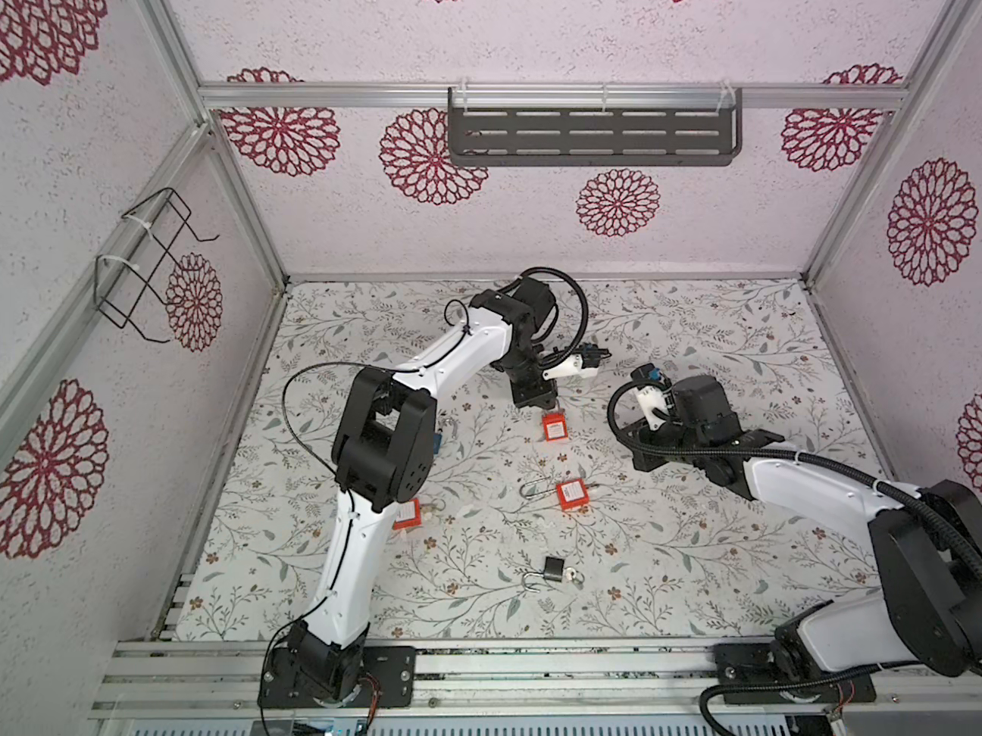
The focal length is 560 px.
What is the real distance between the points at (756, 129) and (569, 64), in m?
0.366
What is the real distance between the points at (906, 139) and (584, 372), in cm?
70.8
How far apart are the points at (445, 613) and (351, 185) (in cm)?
77.7
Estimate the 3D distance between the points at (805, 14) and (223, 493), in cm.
119.7
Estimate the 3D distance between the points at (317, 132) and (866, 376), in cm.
114.8
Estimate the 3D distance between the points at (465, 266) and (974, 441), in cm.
95.9
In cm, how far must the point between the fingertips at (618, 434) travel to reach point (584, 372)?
12.4
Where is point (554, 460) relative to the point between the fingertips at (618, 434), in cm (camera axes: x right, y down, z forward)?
-10.2, 5.5, 5.0
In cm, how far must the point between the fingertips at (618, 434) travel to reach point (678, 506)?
15.2
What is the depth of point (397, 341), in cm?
112.3
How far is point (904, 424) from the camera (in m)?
1.013
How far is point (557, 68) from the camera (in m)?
0.929
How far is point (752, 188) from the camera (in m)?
1.120
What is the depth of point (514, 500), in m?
0.923
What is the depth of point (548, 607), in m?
0.818
